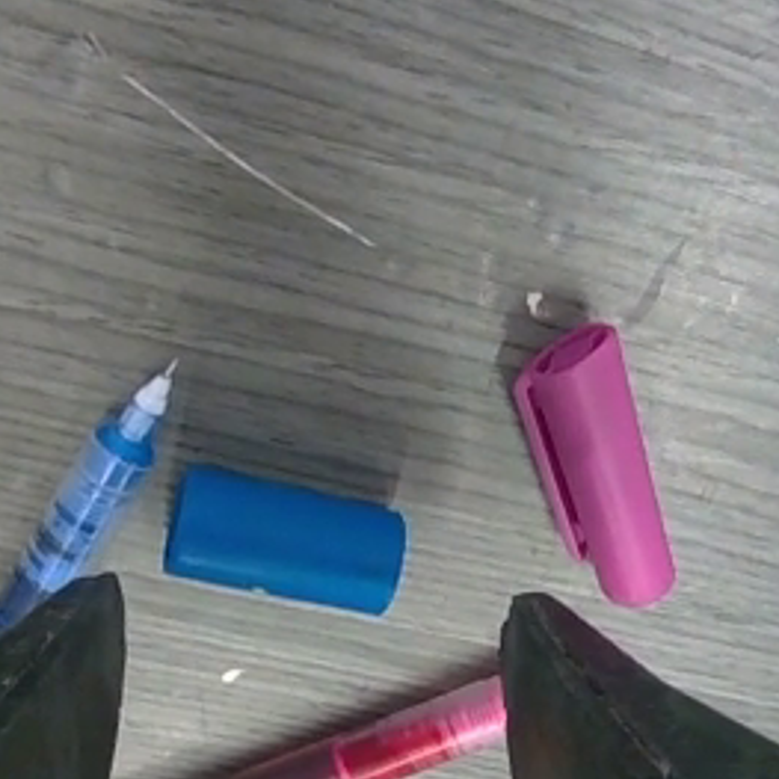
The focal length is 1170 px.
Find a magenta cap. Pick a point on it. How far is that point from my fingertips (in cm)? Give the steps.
Where the fingertips would meet: pixel (300, 598), depth: about 14.9 cm
Magenta cap: pixel (596, 460), depth: about 15.4 cm
Forward = object depth - fingertip depth = 15.4 - 14.9 = 0.5 cm
Right of the fingertips: about 3.9 cm
Down from the fingertips: about -1.8 cm
Distance = sqrt(forward^2 + right^2 + down^2) = sqrt(0.5^2 + 3.9^2 + (-1.8)^2) = 4.3 cm
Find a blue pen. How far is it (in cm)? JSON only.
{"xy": [75, 513], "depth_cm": 15.5}
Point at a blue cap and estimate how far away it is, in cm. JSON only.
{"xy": [285, 540], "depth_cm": 15.3}
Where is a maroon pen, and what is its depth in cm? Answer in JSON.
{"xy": [303, 777], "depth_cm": 18.0}
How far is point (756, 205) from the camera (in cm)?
14.9
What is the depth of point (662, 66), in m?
0.140
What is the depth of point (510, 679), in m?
0.138
